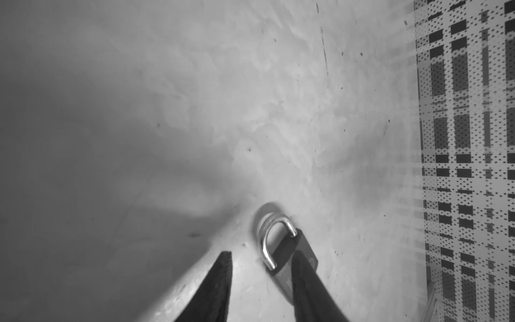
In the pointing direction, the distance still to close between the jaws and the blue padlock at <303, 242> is 33mm.
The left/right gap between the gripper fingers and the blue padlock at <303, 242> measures 33mm right.
